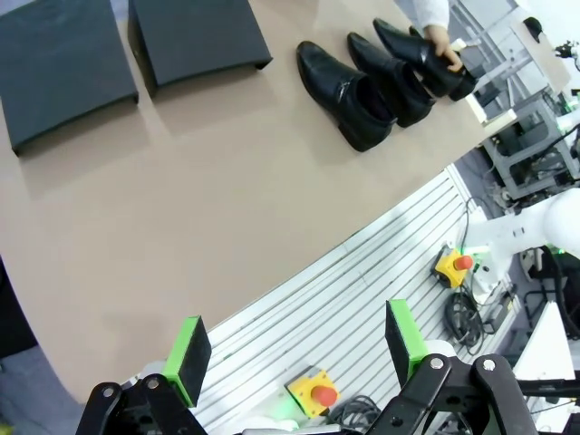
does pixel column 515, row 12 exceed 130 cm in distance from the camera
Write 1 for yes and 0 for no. 1
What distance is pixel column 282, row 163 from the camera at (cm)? The camera is 56.7 cm from pixel column 282, row 163.
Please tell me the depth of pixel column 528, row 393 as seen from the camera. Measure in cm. 50.2 cm, roughly.
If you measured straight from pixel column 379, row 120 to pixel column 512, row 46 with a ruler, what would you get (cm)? roughly 366.2 cm
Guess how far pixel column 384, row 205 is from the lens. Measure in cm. Depth: 63.8 cm.
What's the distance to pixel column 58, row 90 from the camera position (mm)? Somewhere near 363 mm.
